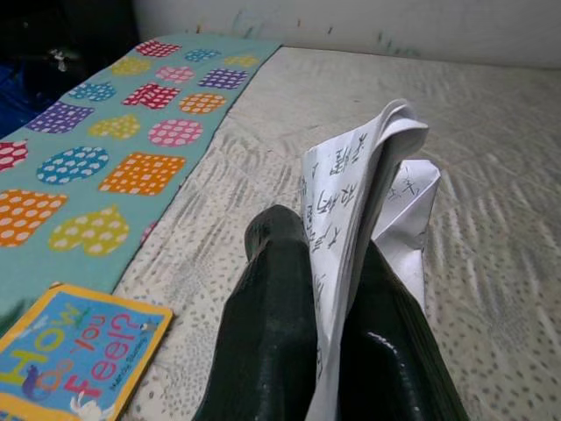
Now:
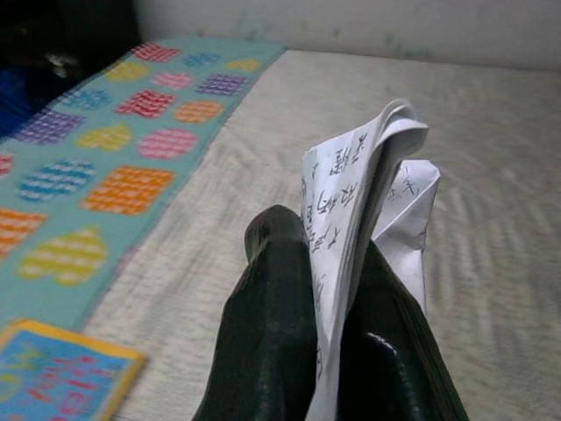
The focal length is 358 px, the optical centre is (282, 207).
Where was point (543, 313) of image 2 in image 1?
[523, 273]
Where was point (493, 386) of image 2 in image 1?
[481, 330]
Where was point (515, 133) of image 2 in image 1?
[497, 123]
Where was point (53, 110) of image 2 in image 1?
[59, 100]
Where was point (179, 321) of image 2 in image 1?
[201, 284]
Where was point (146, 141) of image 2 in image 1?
[155, 130]
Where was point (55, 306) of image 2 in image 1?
[86, 273]
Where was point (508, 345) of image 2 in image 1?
[494, 298]
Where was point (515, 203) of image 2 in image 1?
[498, 183]
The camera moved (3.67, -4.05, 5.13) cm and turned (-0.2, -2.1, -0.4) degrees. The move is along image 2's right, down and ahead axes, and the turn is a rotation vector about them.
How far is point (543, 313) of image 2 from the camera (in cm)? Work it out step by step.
Same point in image 1: (523, 273)
Lens distortion: small
Without the rotation = (523, 273) rotated by (0.2, 2.1, 0.4) degrees = (542, 275)
Parallax in y = 275 − 313 = -38 px
Pixels from centre = 275 − 207 = 68 px
Depth = (focal length × move down − pixels from centre × move ahead) ÷ parallax = (358 × (-4.05) − 68 × 5.13) ÷ (-38) = (-1449.9 − 348.84) ÷ (-38) = -1798.74 ÷ (-38) = 47.3 cm
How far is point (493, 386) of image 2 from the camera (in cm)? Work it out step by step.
Same point in image 1: (481, 330)
Lens distortion: small
Without the rotation = (481, 330) rotated by (0.2, 2.1, 0.4) degrees = (497, 333)
Parallax in y = 333 − 386 = -53 px
Pixels from centre = 333 − 207 = 126 px
Depth = (focal length × move down − pixels from centre × move ahead) ÷ parallax = (358 × (-4.05) − 126 × 5.13) ÷ (-53) = (-1449.9 − 646.38) ÷ (-53) = -2096.28 ÷ (-53) = 39.6 cm
